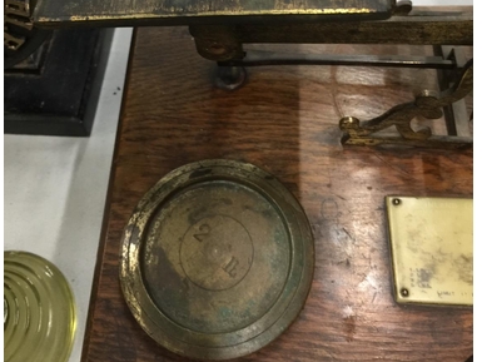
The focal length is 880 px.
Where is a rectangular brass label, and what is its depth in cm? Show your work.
Position in the image: (431, 249)
Opposite edges: (423, 198), (441, 303)
Apparent size = sqrt((441 - 423)^2 + (303 - 198)^2) = 107 px
Actual size ≈ 5.0 cm
Depth = focal length * actual size / apparent size = 880 * 5.0 / 107 = 41.1 cm
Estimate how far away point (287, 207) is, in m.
0.43
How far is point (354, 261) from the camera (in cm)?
41.9
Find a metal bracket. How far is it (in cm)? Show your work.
Position in the image: (408, 114)
Opposite edges: (342, 143), (471, 92)
Apparent size = sqrt((471 - 342)^2 + (143 - 92)^2) = 139 px
Actual size ≈ 6.7 cm
Depth = focal length * actual size / apparent size = 880 * 6.7 / 139 = 42.4 cm
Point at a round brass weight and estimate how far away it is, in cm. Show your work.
Position in the image: (215, 261)
Opposite edges: (178, 353), (256, 168)
Apparent size = sqrt((256 - 178)^2 + (353 - 168)^2) = 201 px
Actual size ≈ 9.4 cm
Depth = focal length * actual size / apparent size = 880 * 9.4 / 201 = 41.2 cm
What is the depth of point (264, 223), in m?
0.42
